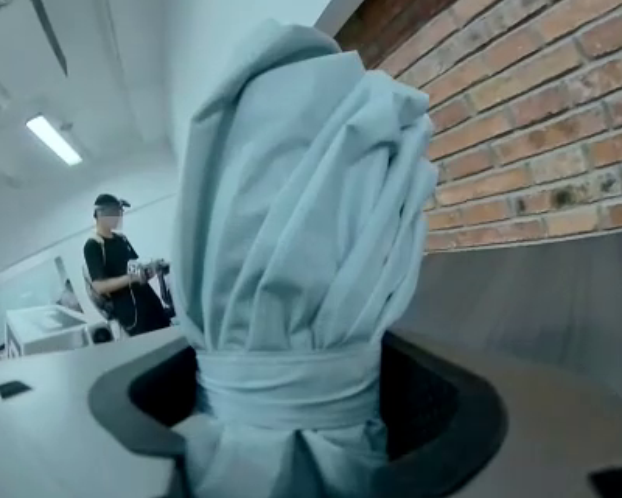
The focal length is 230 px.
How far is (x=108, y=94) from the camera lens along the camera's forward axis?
6.000ft

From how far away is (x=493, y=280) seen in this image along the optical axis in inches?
16.32

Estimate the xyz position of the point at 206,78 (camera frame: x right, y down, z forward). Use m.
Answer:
(-0.618, -0.999, 1.084)

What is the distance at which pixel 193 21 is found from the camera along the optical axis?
871mm

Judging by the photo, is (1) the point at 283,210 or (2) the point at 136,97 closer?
(1) the point at 283,210

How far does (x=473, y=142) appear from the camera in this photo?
43.3 cm

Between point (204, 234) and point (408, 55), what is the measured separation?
63.3 centimetres

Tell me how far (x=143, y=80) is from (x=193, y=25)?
5.959 feet

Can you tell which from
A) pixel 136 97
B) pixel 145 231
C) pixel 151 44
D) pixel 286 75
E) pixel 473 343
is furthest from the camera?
pixel 145 231

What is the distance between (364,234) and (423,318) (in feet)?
1.463

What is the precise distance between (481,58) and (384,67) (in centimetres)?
24.5

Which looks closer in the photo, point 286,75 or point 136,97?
point 286,75

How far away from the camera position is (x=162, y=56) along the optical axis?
1744mm

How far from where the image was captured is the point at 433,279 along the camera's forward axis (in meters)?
0.544

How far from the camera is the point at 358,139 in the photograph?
63mm

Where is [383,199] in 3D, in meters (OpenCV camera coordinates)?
(0.022, -0.014, 0.069)

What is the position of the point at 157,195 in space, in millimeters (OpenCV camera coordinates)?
(-2630, -862, 3474)

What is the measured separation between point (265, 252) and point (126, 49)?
294.8cm

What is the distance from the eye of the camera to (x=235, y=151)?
6.3 cm

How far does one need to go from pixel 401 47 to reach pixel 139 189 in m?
4.318

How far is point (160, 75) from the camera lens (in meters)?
2.010

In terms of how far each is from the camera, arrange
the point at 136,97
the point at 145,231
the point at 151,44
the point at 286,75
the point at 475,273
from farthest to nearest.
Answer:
the point at 145,231 → the point at 136,97 → the point at 151,44 → the point at 475,273 → the point at 286,75

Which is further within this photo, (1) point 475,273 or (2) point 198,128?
(1) point 475,273
